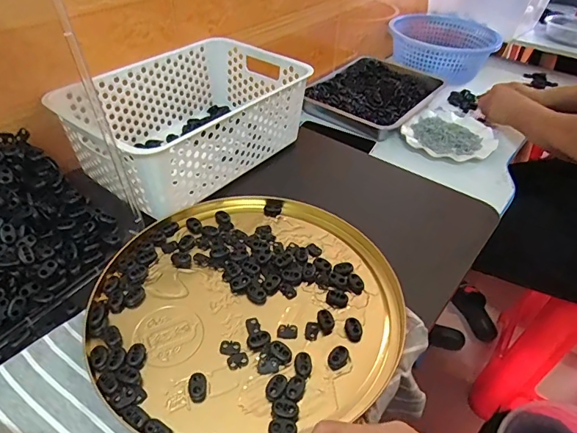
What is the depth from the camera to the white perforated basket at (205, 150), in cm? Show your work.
Edges: (72, 149), (313, 69)
Physical size parallel to the image plane ≈ 34.8 cm
Apparent size = √((313 − 72)² + (149 − 69)²) = 254 px
Focal length ≈ 430 px
Distance = focal length × physical size ÷ apparent size = 430 × 34.8 ÷ 254 = 58.9 cm
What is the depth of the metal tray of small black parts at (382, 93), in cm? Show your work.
Edges: (303, 110), (444, 83)
Physical size parallel to the image plane ≈ 32.8 cm
Apparent size = √((444 − 303)² + (110 − 83)²) = 144 px
Distance = focal length × physical size ÷ apparent size = 430 × 32.8 ÷ 144 = 97.9 cm
